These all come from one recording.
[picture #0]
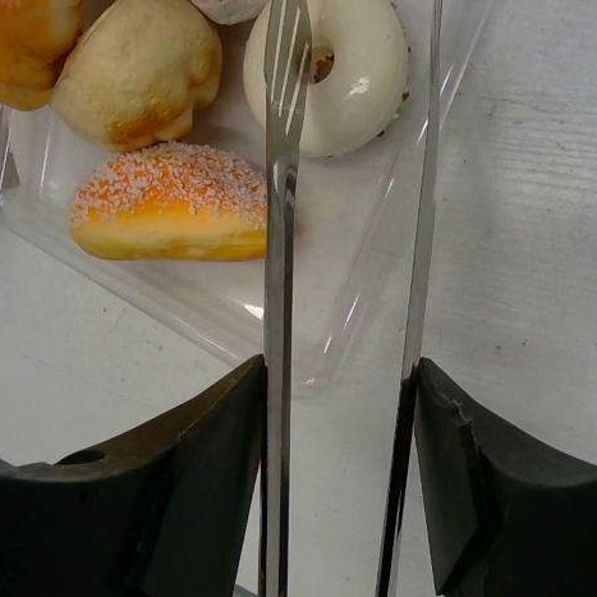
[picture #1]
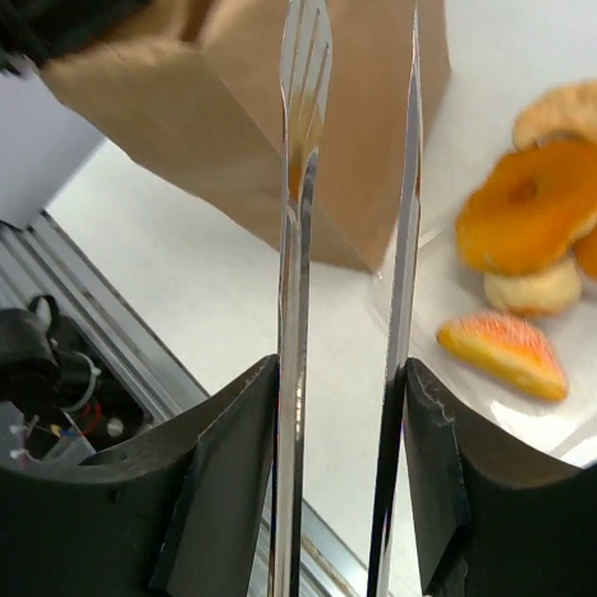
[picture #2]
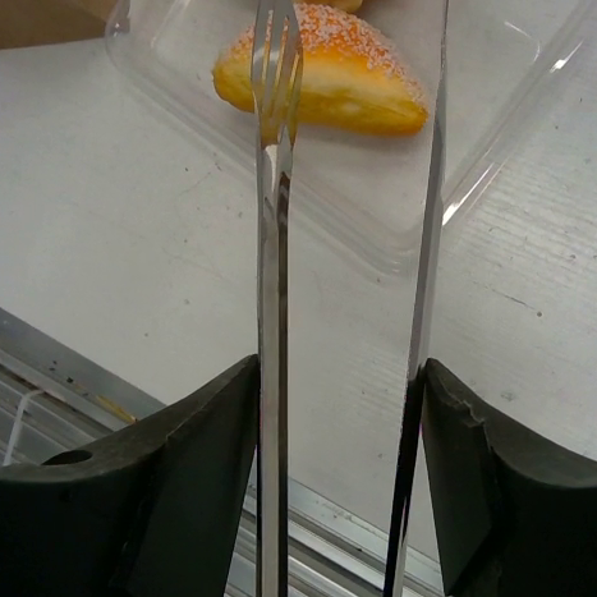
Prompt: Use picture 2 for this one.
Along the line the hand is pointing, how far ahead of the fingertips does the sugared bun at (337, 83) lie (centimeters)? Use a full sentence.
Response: Looking down the gripper's axis, the fingertips are behind the sugared bun at (337, 83) by 14.7 cm.

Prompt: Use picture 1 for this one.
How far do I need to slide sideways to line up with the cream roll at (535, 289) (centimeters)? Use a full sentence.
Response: Laterally, the cream roll at (535, 289) lies away from the gripper tips by 14.0 cm to the right.

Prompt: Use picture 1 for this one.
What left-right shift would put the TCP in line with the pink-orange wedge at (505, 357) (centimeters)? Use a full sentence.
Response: The TCP must translate sideways to align with the pink-orange wedge at (505, 357), by 11.8 cm to the right.

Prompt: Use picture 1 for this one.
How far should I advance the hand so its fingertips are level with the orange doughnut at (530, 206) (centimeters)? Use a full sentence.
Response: The along-axis distance from the fingertips to the orange doughnut at (530, 206) works out to 23.6 cm.

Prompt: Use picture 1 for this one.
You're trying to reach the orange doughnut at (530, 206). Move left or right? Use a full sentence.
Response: Relative to my fingers, the orange doughnut at (530, 206) is on my right.

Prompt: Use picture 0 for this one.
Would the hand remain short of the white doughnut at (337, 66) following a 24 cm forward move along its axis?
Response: nope

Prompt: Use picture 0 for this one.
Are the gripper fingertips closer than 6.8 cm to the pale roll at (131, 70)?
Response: nope

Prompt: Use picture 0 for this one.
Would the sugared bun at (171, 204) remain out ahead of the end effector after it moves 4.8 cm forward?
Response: yep

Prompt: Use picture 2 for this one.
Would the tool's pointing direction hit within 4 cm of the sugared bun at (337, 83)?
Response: yep

